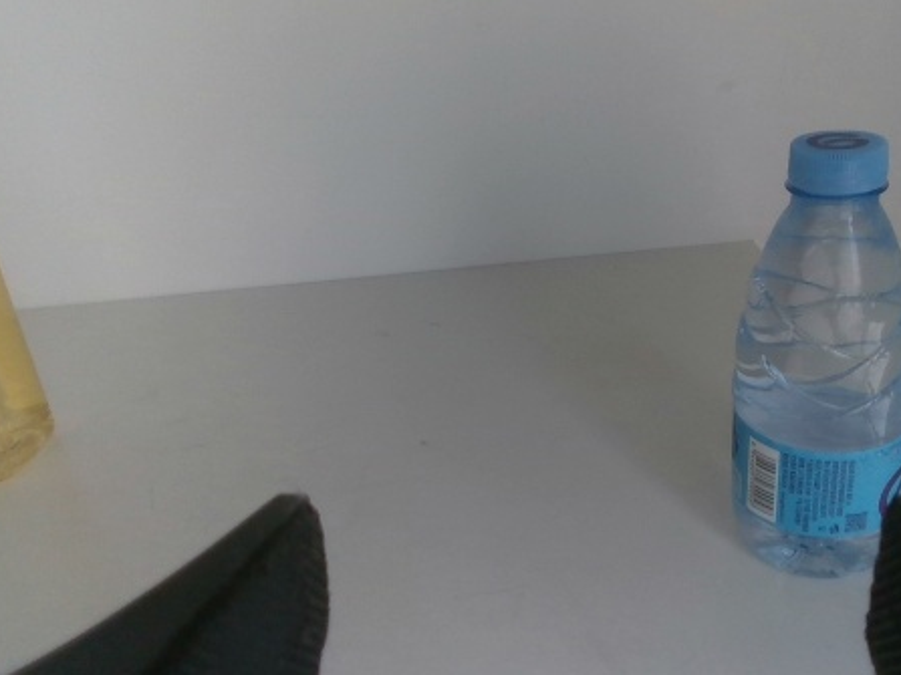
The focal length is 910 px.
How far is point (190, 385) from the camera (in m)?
0.510
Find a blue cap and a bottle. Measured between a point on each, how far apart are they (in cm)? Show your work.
Blue cap: pixel (839, 164), depth ~ 29.7 cm
Bottle: pixel (825, 373), depth ~ 31.6 cm
Difference across the image ~ 6.9 cm
Depth difference = 31.6 - 29.7 = 1.9 cm
Straight-line distance = sqrt(difference across the image**2 + depth difference**2) = sqrt(6.9**2 + 1.9**2) = 7.2 cm
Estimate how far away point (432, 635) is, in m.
0.330
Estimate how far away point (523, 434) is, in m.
0.446
